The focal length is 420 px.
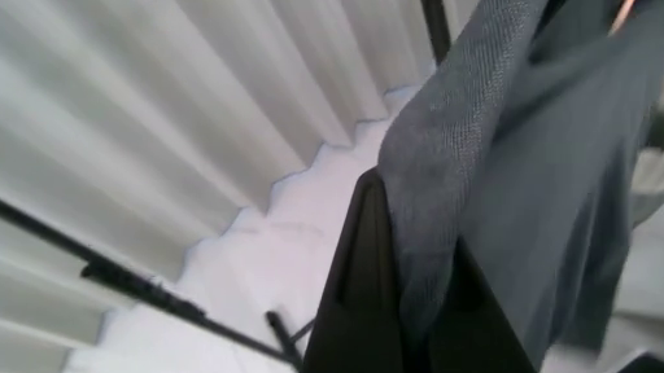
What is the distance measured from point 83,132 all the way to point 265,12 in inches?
23.00

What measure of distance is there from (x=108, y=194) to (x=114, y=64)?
1.438 ft

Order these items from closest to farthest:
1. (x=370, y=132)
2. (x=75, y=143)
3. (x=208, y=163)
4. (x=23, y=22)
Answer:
(x=23, y=22), (x=75, y=143), (x=208, y=163), (x=370, y=132)

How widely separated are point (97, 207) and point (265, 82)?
0.63 m

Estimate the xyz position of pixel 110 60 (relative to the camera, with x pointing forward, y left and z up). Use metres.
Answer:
(1.066, 0.544, 0.312)

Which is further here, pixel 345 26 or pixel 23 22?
pixel 345 26

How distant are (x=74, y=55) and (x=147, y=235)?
645 millimetres

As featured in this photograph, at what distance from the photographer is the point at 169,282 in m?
1.54

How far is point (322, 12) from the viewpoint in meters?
1.28

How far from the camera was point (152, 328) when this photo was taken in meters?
1.50

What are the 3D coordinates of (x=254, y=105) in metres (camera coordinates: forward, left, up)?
(1.352, 0.241, 0.256)

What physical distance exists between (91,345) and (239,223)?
0.67m

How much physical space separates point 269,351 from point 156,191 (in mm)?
642

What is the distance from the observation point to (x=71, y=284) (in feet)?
4.56

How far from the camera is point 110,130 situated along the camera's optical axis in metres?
1.18

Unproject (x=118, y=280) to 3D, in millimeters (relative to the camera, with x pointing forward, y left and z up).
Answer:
(698, 345, -153)

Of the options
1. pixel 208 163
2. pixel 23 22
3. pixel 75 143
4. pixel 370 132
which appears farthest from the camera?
pixel 370 132

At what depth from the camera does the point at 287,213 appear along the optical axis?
1564 millimetres

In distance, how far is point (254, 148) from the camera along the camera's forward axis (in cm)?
150.8

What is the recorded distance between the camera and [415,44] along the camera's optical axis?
1.53m

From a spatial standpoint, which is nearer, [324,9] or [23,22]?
[23,22]

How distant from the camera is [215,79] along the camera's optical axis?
4.152 ft

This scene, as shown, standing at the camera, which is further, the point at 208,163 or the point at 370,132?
the point at 370,132
